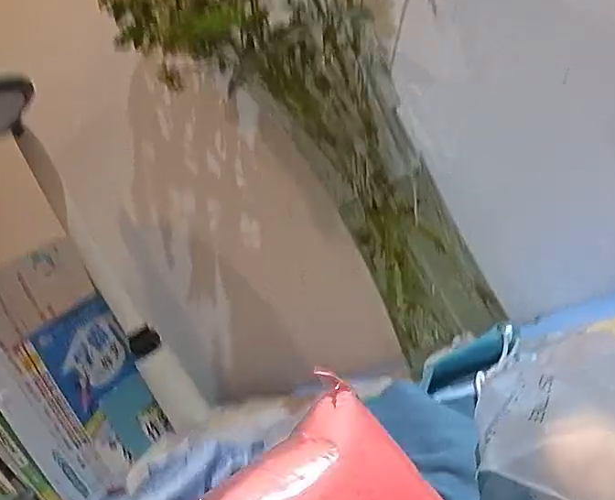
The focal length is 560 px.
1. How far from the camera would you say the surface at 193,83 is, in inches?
21.4 inches
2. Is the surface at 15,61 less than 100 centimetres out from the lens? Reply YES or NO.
YES
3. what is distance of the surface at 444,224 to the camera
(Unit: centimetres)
42.3 centimetres
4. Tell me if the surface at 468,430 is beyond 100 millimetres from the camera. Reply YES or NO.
YES
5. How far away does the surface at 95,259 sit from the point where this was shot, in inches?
23.1 inches
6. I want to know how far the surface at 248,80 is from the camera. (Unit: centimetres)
42.0 centimetres
